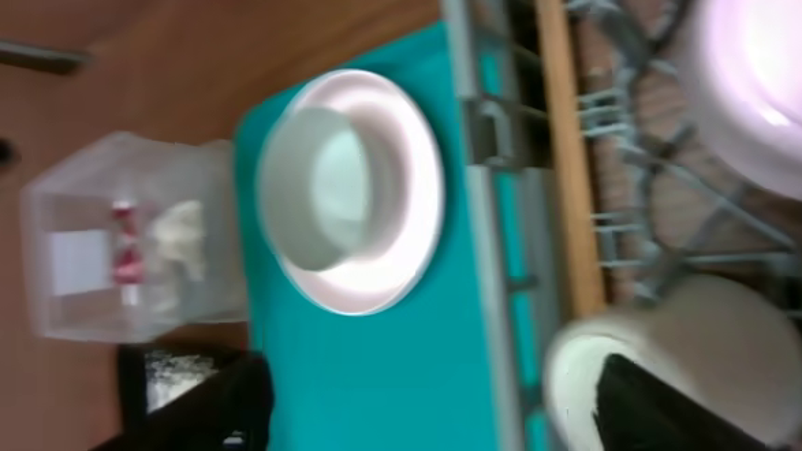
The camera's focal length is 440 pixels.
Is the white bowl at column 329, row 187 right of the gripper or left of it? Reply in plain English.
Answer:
Relative to my fingers, the white bowl at column 329, row 187 is on my left.
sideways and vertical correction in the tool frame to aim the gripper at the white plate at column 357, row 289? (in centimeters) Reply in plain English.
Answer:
Aligning the claw with the white plate at column 357, row 289 in the end effector's frame takes 6.2cm left and 13.0cm down.
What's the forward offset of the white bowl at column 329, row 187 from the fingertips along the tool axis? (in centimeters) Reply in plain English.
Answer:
In the pointing direction, the distance still to close between the jaws and the white bowl at column 329, row 187 is 28.1cm.
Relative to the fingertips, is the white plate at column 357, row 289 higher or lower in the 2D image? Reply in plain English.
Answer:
In the 2D image, the white plate at column 357, row 289 appears higher than the fingertips.
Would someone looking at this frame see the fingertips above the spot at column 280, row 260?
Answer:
No.
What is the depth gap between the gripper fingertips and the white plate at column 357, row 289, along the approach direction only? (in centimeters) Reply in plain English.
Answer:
In the pointing direction, the distance still to close between the jaws and the white plate at column 357, row 289 is 22.5cm.
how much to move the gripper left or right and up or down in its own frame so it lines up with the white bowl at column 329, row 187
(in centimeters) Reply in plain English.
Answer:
To center the white bowl at column 329, row 187 on the tool axis, the gripper moves 9.0cm left and 6.5cm down.
